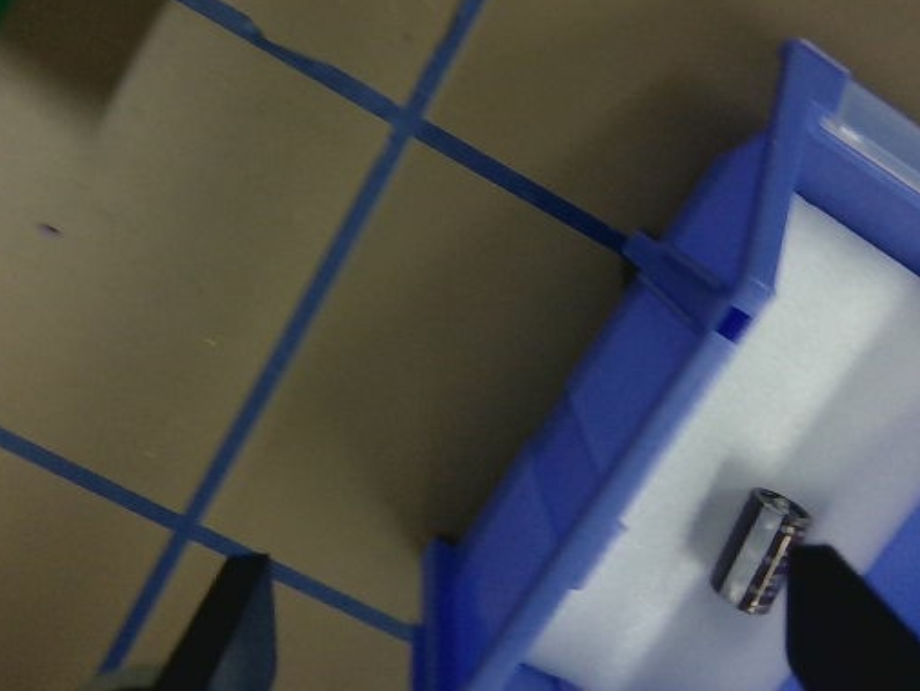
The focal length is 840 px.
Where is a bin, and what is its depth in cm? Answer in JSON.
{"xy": [593, 475], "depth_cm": 31.0}
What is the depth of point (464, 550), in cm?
40.8
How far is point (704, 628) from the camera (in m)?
0.425
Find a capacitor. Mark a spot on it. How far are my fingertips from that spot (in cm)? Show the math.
Where the fingertips would meet: at (524, 565), depth ≈ 16.0 cm
Capacitor: at (760, 551), depth ≈ 40.6 cm
Forward = object depth − fingertip depth = 40.6 − 16.0 = 24.6 cm
Right of the fingertips ≈ 13.1 cm
Down from the fingertips ≈ 8.6 cm
Total distance = √(forward² + right² + down²) = √(24.6² + 13.1² + 8.6²) = 29.2 cm
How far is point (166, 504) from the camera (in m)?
0.410
